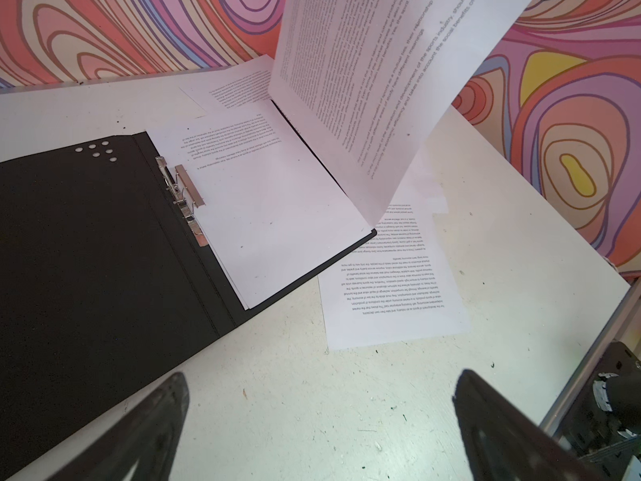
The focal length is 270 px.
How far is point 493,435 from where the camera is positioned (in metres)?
0.07

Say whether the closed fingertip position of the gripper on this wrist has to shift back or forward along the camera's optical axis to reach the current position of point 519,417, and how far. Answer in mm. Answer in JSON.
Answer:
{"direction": "back", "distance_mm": 25}

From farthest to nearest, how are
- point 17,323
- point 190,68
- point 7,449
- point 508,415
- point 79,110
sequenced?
point 190,68 → point 79,110 → point 17,323 → point 7,449 → point 508,415

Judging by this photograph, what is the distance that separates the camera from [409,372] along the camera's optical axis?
0.33 m

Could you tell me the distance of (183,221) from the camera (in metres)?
0.34

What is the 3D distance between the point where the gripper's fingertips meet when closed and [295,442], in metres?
0.22

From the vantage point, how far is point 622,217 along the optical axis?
0.52 meters

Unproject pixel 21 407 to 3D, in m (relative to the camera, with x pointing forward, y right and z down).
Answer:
(0.228, -0.254, 0.132)

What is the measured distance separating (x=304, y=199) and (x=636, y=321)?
1.920 feet

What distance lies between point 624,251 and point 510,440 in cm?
72.1

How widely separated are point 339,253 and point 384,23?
0.799ft

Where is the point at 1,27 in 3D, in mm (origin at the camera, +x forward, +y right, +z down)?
(351, -427, -265)

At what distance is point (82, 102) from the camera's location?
1.291ft

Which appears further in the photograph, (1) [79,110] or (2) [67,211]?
(1) [79,110]

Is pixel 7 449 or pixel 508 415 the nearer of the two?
pixel 508 415

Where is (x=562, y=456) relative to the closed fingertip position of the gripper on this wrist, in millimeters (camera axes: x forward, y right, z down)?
(-36, 54, -5)

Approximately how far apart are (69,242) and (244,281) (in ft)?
0.63

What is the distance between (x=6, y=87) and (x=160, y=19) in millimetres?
245

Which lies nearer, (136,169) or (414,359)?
(414,359)

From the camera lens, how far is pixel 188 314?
0.958 ft

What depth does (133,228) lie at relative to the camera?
32.0 cm

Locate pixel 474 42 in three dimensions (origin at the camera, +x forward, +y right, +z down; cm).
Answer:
(20.1, 11.6, -14.1)

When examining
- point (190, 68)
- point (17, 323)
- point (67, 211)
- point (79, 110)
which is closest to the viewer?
point (17, 323)

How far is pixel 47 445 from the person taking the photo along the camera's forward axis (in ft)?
0.73

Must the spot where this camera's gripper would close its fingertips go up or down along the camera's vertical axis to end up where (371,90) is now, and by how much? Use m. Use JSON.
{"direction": "up", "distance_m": 0.178}

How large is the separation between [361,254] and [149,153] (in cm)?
32.8

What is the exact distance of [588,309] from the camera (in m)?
0.44
